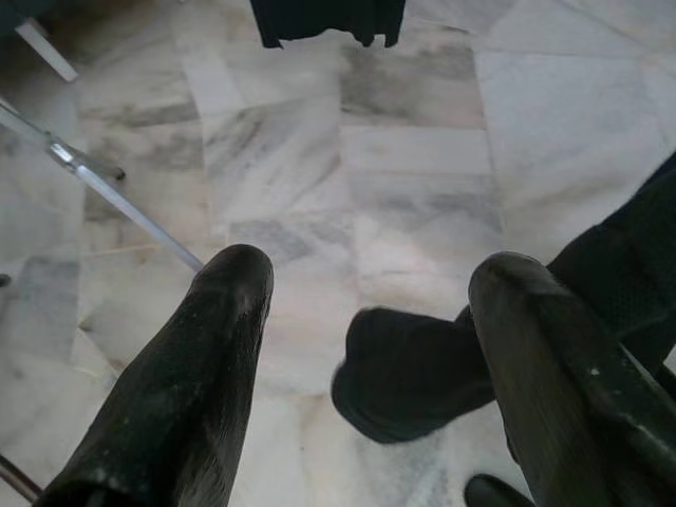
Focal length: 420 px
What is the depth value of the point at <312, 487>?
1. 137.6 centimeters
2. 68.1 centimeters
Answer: 2. 68.1 centimeters
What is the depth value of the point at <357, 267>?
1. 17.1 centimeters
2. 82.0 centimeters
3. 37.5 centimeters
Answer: 2. 82.0 centimeters
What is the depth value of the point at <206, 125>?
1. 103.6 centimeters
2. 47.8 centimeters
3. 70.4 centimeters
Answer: 1. 103.6 centimeters
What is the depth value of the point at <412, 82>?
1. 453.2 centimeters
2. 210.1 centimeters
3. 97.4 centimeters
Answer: 3. 97.4 centimeters
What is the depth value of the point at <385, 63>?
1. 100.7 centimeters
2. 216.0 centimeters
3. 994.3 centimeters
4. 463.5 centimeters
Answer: 1. 100.7 centimeters
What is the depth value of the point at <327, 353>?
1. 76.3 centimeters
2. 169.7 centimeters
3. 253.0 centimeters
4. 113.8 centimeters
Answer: 1. 76.3 centimeters
